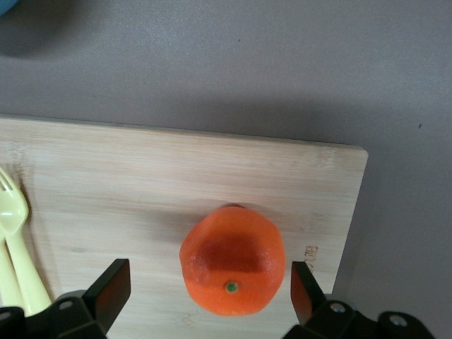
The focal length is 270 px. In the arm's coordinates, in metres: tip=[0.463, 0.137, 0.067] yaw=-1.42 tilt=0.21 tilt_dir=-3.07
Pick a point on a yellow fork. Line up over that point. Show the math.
Yellow fork: pixel (14, 212)
Spot straight below the gripper: (211, 267)
Gap right in the image ≈ -0.158 m
Gap up in the image ≈ 0.018 m
Image right, in the arm's axes = (cos(yaw), sin(yaw)) = (cos(-1.42), sin(-1.42)) = (0.150, -0.989)
Image up, in the arm's axes = (-sin(yaw), cos(yaw)) = (0.989, 0.150)
Move = gap right * image right + gap up * image up = -0.158 * (0.150, -0.989) + 0.018 * (0.989, 0.150) = (-0.006, 0.159) m
Target = tip + move = (0.463, 0.137) + (-0.006, 0.159) = (0.457, 0.296) m
Distance to move = sqrt((-0.006)^2 + 0.159^2) = 0.159 m
Lined up before the move (within 0.02 m)? 0.159 >= 0.02, so no
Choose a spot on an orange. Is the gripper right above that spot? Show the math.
Orange: pixel (232, 260)
Spot straight below the gripper: (211, 267)
Gap right in the image ≈ 0.013 m
Gap up in the image ≈ 0.003 m
Image right, in the arm's axes = (cos(yaw), sin(yaw)) = (cos(-1.42), sin(-1.42)) = (0.150, -0.989)
Image up, in the arm's axes = (-sin(yaw), cos(yaw)) = (0.989, 0.150)
Move = gap right * image right + gap up * image up = 0.013 * (0.150, -0.989) + 0.003 * (0.989, 0.150) = (0.005, -0.012) m
Target = tip + move = (0.463, 0.137) + (0.005, -0.012) = (0.468, 0.125) m
Distance to move = sqrt(0.005^2 + (-0.012)^2) = 0.013 m
Lined up (within 0.02 m)? 0.013 < 0.02, so yes
